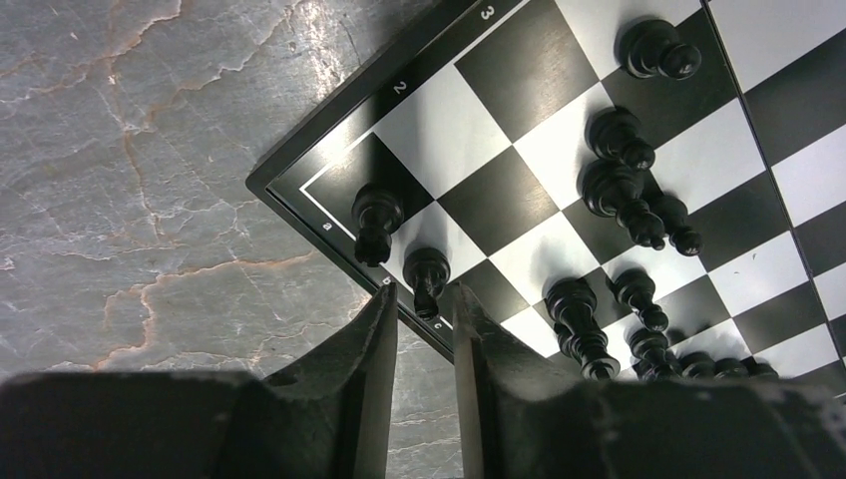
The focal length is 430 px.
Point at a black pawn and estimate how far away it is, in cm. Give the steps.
Position in the image: (653, 54)
Edges: (620, 48), (698, 50)
Span in the image = √((698 − 620)² + (50 − 48)²) = 78 px
Physical span ≈ 2.2 cm
Distance from the camera = focal length × physical span ÷ span in the image = 430 × 2.2 ÷ 78 = 12.1 cm
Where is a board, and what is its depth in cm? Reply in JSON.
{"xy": [450, 125], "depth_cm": 13.5}
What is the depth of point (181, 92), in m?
0.14
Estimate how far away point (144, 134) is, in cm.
15.0
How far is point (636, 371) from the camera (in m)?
0.20
